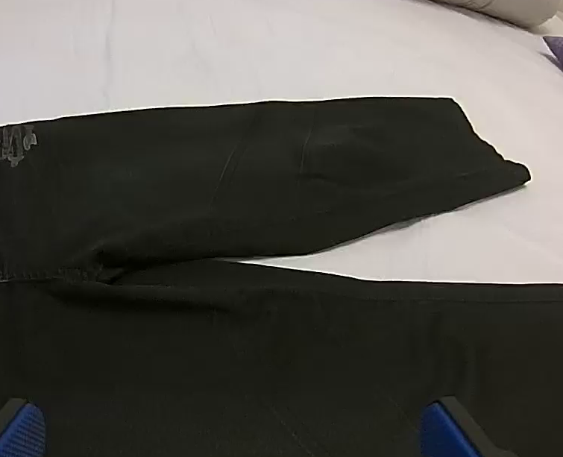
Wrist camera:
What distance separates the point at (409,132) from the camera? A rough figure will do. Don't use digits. Fifty-one centimetres.
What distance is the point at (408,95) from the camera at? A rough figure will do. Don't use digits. Sixty-one centimetres.
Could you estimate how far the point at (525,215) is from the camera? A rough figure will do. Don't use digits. Forty-seven centimetres.
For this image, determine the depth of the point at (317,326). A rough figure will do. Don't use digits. Thirty-two centimetres.
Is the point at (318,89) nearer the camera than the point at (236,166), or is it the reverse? The point at (236,166).
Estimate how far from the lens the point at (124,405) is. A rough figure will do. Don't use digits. Twenty-six centimetres.
